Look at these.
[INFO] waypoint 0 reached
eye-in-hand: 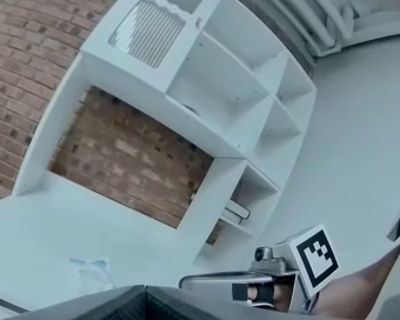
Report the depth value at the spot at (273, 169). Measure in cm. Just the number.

97.5

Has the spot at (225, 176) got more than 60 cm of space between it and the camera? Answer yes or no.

yes

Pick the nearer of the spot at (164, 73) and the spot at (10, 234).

spot at (10, 234)

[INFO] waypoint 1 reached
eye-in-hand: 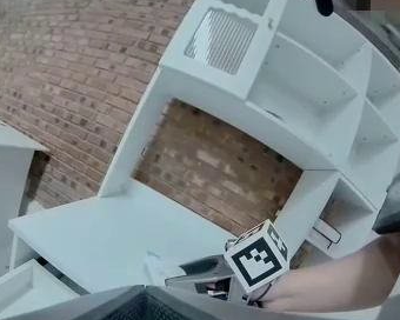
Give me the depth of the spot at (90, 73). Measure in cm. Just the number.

88.4

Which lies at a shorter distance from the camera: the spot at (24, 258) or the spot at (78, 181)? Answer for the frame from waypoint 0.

spot at (24, 258)

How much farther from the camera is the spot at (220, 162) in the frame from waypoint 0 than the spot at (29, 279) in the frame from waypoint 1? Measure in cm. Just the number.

66.9

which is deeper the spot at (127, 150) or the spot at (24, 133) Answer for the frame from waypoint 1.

spot at (24, 133)

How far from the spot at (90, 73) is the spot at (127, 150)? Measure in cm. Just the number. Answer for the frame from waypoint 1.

65.4

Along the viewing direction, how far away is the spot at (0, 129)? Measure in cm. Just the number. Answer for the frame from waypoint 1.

63.9

